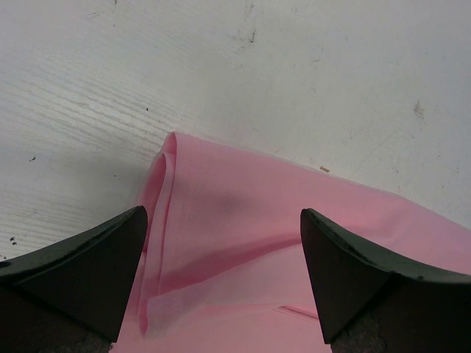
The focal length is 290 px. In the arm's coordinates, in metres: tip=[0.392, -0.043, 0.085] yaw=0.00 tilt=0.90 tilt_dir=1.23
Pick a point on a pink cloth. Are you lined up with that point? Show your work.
Pink cloth: at (221, 283)
Where the gripper would land if lowered straight down: (193, 198)
Gap right in the picture ≈ 0.020 m
Gap up in the picture ≈ -0.064 m
Picture right, in the arm's axes = (cos(yaw), sin(yaw)) = (cos(0.00), sin(0.00)) = (1.000, 0.000)
Picture up, in the arm's axes = (-sin(yaw), cos(yaw)) = (0.000, 1.000)
Move = gap right × picture right + gap up × picture up = 0.020 × (1.000, 0.000) + (-0.064) × (0.000, 1.000) = (0.020, -0.064) m
Goal = tip + move = (0.392, -0.043) + (0.020, -0.064) = (0.412, -0.107) m
Distance to move = √(0.020² + (-0.064)²) = 0.067 m
Lined up (within 0.02 m)? 0.067 ≥ 0.02, so no
